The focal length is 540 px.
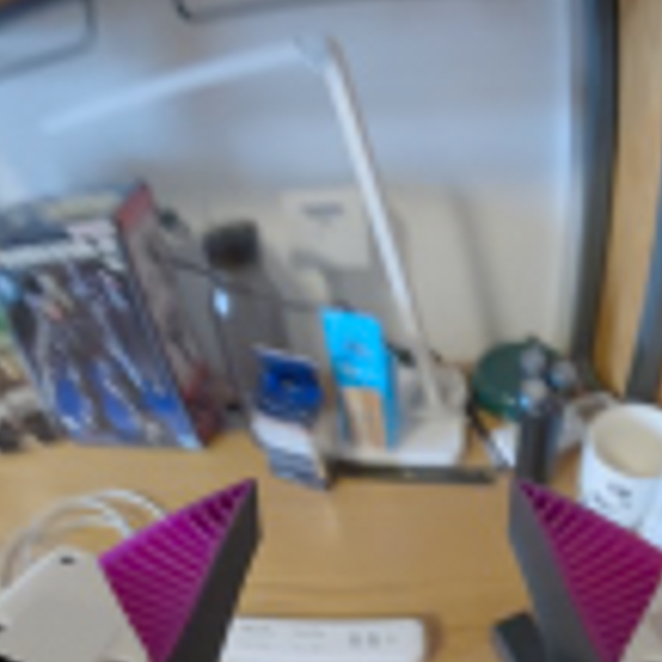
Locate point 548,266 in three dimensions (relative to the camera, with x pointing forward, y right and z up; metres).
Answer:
(0.638, 0.275, 0.079)

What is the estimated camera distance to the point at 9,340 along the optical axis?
561 mm

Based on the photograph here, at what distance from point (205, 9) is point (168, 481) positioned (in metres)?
0.521

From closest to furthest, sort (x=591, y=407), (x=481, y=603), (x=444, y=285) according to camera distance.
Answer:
(x=481, y=603) < (x=591, y=407) < (x=444, y=285)

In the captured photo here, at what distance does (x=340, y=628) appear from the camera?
1.249 ft

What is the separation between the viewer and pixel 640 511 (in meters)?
0.394

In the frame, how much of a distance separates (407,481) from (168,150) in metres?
0.455

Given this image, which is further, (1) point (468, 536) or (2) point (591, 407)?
(2) point (591, 407)

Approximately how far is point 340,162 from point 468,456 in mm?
353

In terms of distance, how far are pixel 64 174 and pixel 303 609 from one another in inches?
22.44

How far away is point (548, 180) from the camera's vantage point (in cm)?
57.5

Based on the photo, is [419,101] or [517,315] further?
[517,315]

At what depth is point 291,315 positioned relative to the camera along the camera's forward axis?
0.661 meters

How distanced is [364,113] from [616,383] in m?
0.432

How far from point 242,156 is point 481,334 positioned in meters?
0.383

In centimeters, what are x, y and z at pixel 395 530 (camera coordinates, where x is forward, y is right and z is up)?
(48.8, 5.8, -19.2)

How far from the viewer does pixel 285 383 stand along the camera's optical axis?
1.679 feet

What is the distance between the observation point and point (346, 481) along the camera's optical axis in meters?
0.548

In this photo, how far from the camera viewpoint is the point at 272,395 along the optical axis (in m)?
0.503

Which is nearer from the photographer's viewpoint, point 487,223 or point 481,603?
point 481,603

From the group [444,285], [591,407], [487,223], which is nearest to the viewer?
[591,407]

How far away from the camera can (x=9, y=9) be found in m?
0.367

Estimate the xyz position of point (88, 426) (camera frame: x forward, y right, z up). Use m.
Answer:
(0.606, -0.298, -0.121)
